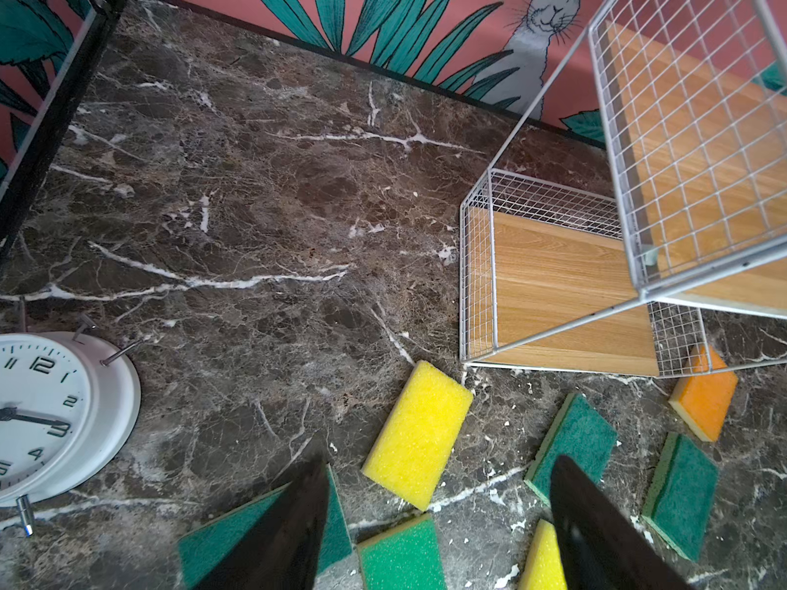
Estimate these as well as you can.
To bring the tool in line with the dark green sponge located at (205, 545), nudge it left.
The lateral offset of the white alarm clock located at (58, 400) from the gripper fingertips is 0.266 m left.
Counting only the direction the gripper points, the white alarm clock located at (58, 400) is ahead of the jaw tips by 0.117 m.
The along-axis distance from the fingertips to the yellow sponge located at (405, 463) works out to 0.151 m.
Aiming the end effector at the dark green sponge located at (205, 545) requires, in the camera image, a move down.
To grasp the yellow sponge located at (405, 463), the jaws have to slide left.
